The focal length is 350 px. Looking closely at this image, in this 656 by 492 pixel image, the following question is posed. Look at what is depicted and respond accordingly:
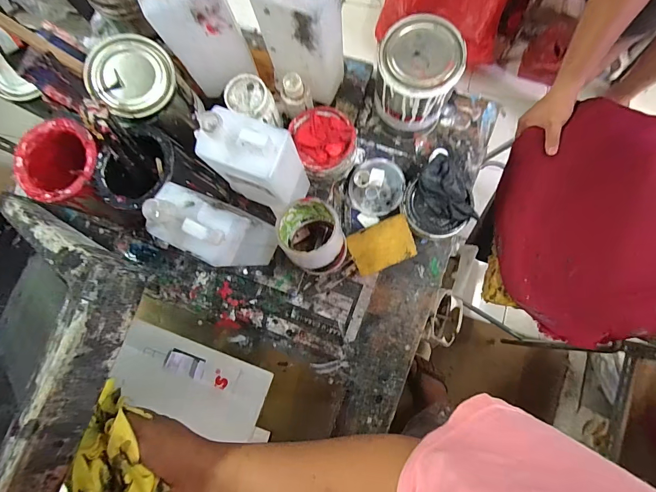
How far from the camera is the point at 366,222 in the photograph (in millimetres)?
566

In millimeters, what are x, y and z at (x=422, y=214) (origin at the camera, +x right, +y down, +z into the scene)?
(143, -49, 531)

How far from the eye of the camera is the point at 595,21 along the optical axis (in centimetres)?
60.5

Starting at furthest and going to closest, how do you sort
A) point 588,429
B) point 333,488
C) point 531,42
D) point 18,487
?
point 531,42, point 588,429, point 333,488, point 18,487

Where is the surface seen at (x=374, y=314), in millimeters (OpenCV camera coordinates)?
(73, 108, 549)

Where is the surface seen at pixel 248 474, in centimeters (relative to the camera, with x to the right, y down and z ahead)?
(-7.7, 22.1, 33.8)

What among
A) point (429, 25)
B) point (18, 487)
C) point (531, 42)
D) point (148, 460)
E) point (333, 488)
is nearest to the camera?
point (18, 487)

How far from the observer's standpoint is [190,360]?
557 mm

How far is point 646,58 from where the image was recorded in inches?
44.52

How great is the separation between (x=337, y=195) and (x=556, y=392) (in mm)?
1172

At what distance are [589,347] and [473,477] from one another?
0.534m

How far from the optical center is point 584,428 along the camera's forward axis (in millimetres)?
1156

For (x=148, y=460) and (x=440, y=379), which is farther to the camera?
(x=440, y=379)

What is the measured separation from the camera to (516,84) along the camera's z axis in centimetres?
138.5

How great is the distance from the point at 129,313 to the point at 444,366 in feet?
4.125

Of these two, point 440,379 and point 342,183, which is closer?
point 342,183

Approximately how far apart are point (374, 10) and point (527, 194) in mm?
1345

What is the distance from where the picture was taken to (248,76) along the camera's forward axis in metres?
0.496

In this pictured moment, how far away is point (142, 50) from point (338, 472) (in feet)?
1.774

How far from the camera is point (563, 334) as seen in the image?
2.021 feet

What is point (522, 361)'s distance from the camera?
119.9 centimetres

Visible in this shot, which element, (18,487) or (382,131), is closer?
(18,487)

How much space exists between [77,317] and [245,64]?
1.519 feet
